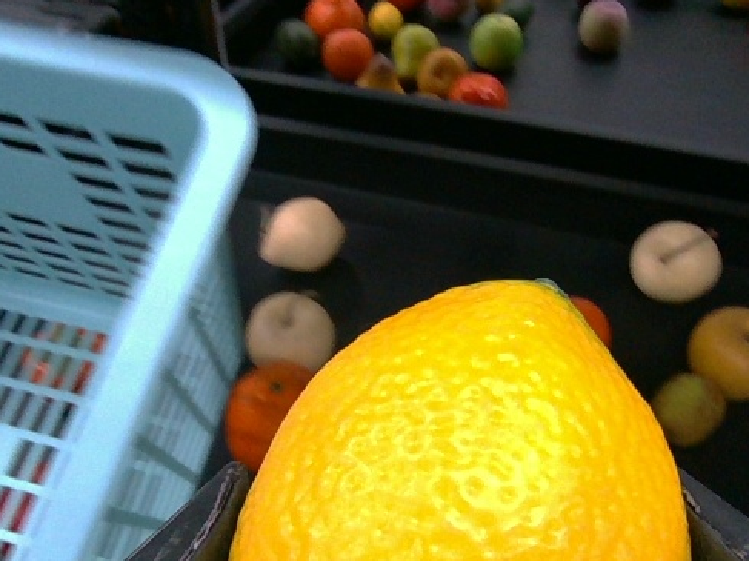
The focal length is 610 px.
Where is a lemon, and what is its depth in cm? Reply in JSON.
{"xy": [454, 497], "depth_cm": 6.5}
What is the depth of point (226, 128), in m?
0.21
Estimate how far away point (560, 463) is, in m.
0.07
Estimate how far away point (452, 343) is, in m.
0.08
